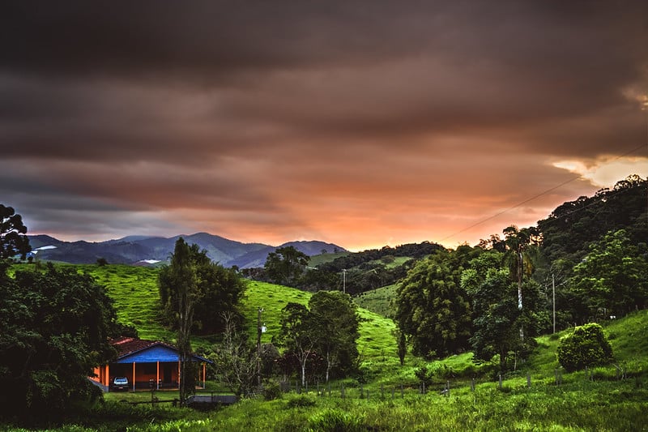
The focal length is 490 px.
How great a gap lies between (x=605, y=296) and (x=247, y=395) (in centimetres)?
3795

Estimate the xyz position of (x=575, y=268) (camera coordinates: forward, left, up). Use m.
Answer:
(56.62, -29.03, -6.08)

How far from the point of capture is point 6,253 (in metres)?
32.1

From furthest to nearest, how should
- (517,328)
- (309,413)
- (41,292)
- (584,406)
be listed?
(517,328), (41,292), (309,413), (584,406)

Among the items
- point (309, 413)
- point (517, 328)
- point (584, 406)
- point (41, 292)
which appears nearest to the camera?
point (584, 406)

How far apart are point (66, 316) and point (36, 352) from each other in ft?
9.17

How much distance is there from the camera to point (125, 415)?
95.1 ft

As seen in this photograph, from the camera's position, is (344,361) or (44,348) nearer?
(44,348)

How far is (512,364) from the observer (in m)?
42.2

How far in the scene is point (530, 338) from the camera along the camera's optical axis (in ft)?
139

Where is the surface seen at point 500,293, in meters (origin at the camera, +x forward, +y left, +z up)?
(42.03, -15.16, -6.66)

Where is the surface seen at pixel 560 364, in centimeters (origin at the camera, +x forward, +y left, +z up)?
(3522, -1701, -1064)

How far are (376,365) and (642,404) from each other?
4775 centimetres

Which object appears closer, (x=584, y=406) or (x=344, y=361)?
(x=584, y=406)

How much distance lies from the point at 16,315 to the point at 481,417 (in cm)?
2187

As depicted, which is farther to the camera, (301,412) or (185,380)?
(185,380)

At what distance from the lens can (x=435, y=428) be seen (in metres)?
14.1

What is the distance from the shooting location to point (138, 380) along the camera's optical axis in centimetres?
5453

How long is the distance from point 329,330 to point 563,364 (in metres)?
27.5

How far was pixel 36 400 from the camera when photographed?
2397cm

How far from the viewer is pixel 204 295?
253ft

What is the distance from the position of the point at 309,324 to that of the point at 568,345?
93.9ft

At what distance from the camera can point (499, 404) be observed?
2153cm
